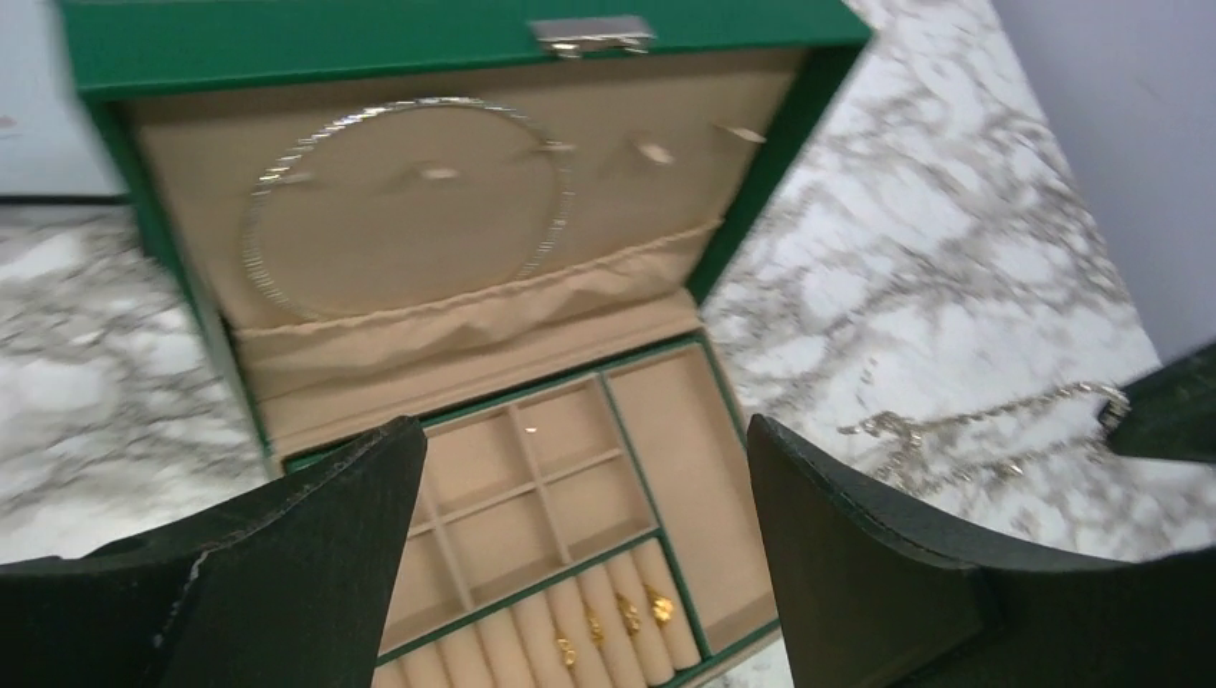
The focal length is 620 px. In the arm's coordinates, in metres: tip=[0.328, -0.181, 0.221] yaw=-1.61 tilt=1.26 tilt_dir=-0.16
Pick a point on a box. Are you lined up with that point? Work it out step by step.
Box: at (449, 156)
Going straight down, the gripper lands at: (472, 504)
Offset right in the image ≈ -0.036 m
Offset up in the image ≈ 0.092 m
Image right, in the arm's axes = (cos(yaw), sin(yaw)) = (cos(-1.61), sin(-1.61)) = (-0.039, -0.999)
Image up, in the arm's axes = (-sin(yaw), cos(yaw)) = (0.999, -0.039)
Move = offset right × image right + offset up × image up = -0.036 × (-0.039, -0.999) + 0.092 × (0.999, -0.039) = (0.093, 0.032) m
New position = tip + move = (0.328, -0.181) + (0.093, 0.032) = (0.421, -0.149) m
Length of the move = √(0.093² + 0.032²) = 0.098 m
Lined up (within 0.02 m)? 0.098 ≥ 0.02, so no
